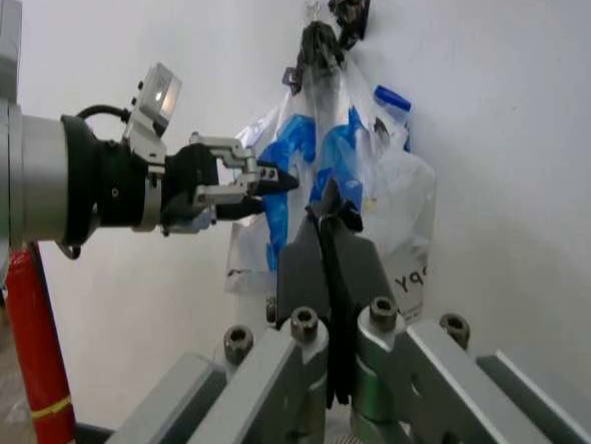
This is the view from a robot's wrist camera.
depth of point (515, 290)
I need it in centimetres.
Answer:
Roughly 44.1 centimeters.
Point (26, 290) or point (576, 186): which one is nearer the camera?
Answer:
Point (576, 186), it seems.
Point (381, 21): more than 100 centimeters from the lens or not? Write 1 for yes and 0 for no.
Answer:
0
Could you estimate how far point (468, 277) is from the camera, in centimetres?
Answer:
The camera is 46.0 centimeters from point (468, 277).
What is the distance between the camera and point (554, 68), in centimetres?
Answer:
The camera is 39.9 centimeters from point (554, 68).
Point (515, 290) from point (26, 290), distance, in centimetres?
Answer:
It's about 106.9 centimeters.
